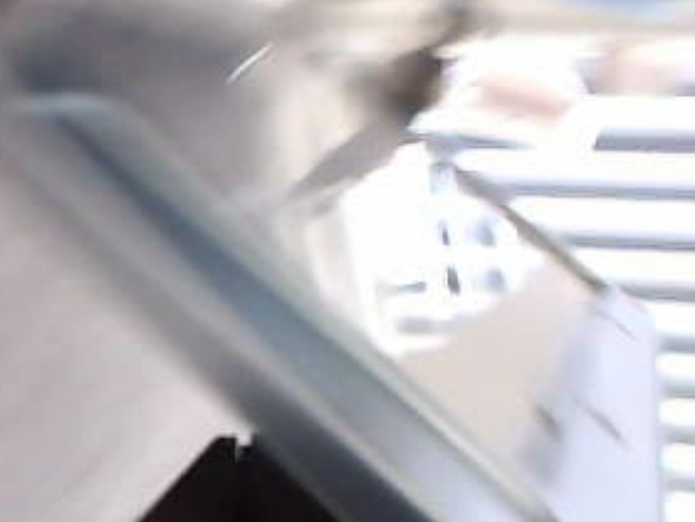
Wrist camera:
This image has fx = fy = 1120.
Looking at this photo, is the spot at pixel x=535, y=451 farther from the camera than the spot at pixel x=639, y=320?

no

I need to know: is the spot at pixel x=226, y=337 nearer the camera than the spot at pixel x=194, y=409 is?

yes

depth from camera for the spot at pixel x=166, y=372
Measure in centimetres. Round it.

41cm

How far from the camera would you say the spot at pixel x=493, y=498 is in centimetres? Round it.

14cm

